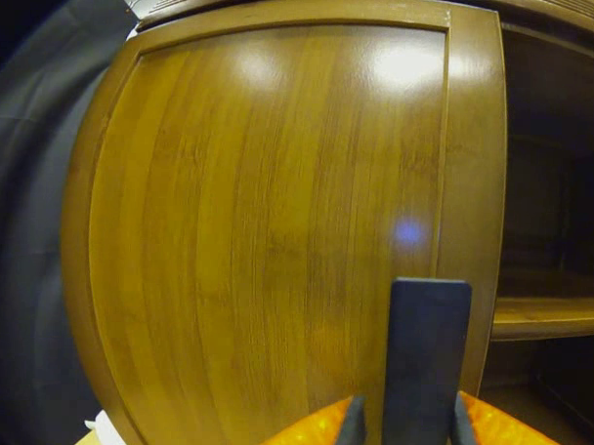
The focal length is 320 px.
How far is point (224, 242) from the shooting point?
0.164 metres

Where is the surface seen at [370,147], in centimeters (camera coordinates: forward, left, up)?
(14.7, -3.4, 4.2)

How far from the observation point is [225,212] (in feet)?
0.540

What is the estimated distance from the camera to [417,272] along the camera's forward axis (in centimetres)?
13.8

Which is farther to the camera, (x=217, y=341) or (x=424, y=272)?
(x=217, y=341)

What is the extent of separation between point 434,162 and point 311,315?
106 mm

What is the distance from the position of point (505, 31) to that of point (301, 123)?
0.158 meters

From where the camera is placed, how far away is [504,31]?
5.56 inches

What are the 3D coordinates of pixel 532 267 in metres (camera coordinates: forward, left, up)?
(0.376, -0.360, -0.075)

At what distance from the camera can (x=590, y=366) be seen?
25.2 cm

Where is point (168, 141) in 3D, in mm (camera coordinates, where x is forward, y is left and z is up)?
(176, 82, 55)

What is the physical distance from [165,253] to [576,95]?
37.5 centimetres

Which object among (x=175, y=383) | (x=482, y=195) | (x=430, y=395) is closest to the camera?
(x=430, y=395)

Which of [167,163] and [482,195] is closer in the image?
[482,195]

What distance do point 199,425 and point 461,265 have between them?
0.211 meters

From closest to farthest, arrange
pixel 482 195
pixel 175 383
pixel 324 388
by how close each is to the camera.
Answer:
pixel 482 195
pixel 324 388
pixel 175 383

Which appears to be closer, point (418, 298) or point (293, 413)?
point (418, 298)

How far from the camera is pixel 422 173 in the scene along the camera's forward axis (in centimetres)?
14.0

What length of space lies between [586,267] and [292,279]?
43.7cm

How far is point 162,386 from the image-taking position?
17.8 centimetres

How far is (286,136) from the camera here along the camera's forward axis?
15.8 centimetres

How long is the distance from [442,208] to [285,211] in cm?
7.6

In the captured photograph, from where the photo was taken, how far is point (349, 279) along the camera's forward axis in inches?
5.78
